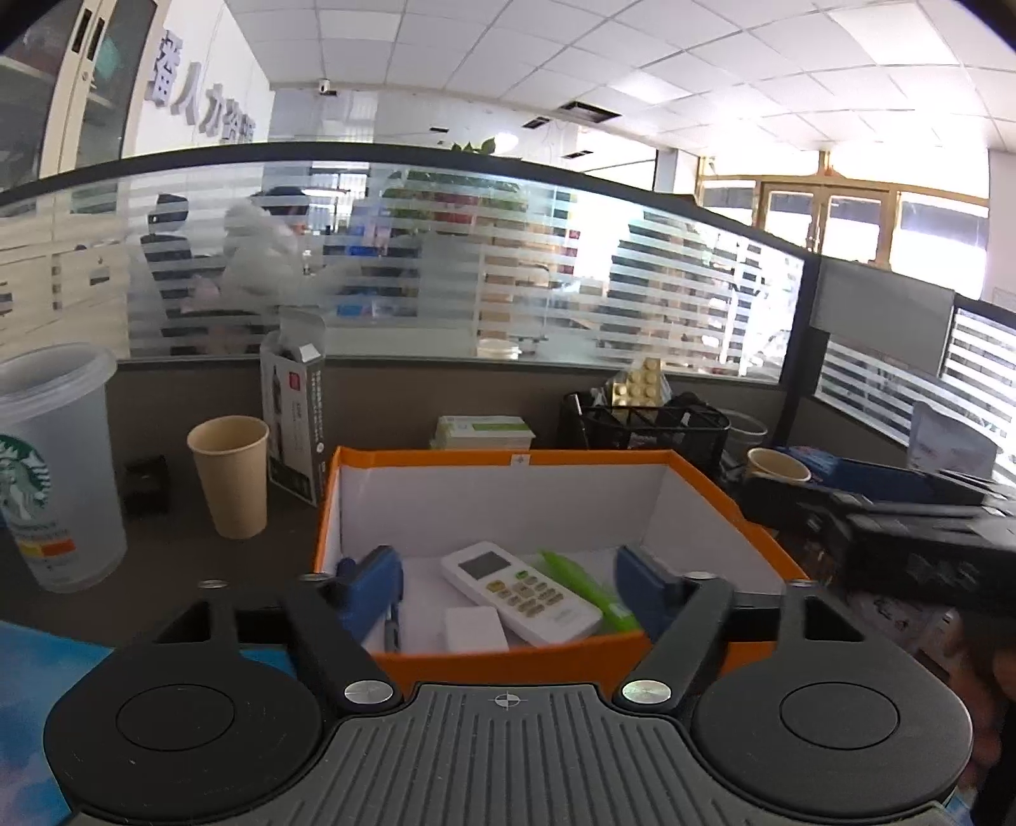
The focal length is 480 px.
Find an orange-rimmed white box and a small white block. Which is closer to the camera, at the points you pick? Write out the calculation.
Orange-rimmed white box: at (508, 459), depth ≈ 37.1 cm
Small white block: at (475, 628), depth ≈ 29.7 cm
Comparison: 29.7 < 37.1
Answer: small white block
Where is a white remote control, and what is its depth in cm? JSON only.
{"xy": [519, 591], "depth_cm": 33.4}
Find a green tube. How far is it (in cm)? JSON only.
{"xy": [588, 588], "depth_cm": 35.1}
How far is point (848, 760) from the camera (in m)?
0.037
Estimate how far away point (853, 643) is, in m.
0.060
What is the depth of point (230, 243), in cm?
37.8
